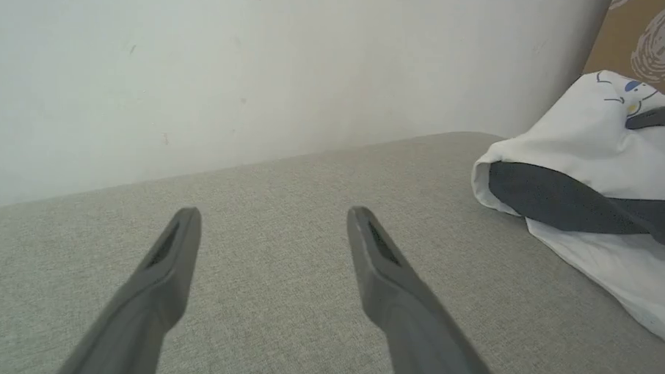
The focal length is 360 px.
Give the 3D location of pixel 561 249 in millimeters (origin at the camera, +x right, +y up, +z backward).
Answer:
(191, -52, -328)

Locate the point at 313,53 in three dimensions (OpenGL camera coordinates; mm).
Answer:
(-31, 216, -577)

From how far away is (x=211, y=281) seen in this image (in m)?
0.245

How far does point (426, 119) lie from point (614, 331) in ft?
1.929

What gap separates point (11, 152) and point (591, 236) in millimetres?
638

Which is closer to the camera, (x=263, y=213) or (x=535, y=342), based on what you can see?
(x=535, y=342)

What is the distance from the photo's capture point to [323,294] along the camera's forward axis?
24.9 cm

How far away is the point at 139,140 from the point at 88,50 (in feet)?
0.447

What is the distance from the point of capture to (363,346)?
0.219 meters

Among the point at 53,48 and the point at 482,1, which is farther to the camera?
the point at 482,1

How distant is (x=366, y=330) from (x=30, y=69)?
467 mm

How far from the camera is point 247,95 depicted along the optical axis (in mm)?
549

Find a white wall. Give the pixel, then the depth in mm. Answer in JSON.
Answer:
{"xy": [188, 21], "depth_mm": 451}

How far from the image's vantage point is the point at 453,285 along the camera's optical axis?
0.900 ft

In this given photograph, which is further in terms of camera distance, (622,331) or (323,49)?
(323,49)

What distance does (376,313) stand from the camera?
0.280 feet

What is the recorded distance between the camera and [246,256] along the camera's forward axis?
273 millimetres

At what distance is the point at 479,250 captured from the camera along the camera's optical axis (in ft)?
1.039
